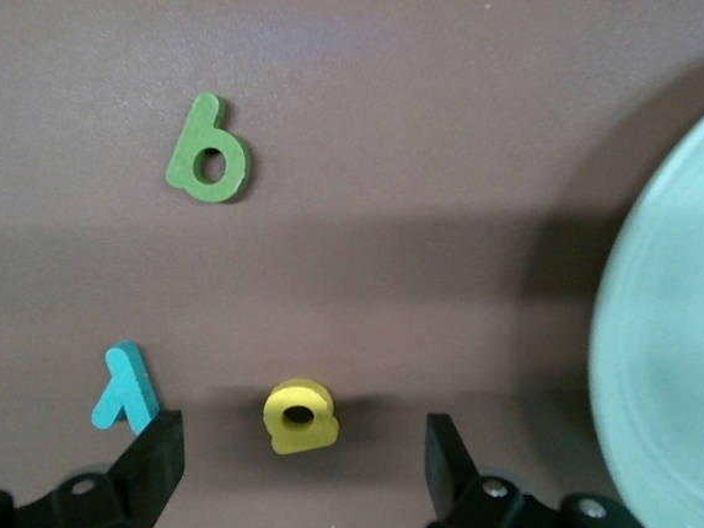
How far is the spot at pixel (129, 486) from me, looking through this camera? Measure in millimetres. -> roughly 114 millimeters
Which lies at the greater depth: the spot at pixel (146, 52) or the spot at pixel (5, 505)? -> the spot at pixel (146, 52)
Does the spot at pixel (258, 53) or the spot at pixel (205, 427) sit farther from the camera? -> the spot at pixel (205, 427)
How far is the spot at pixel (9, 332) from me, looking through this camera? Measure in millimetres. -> roughly 174 millimeters
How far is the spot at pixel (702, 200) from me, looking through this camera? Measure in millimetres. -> roughly 151 millimeters
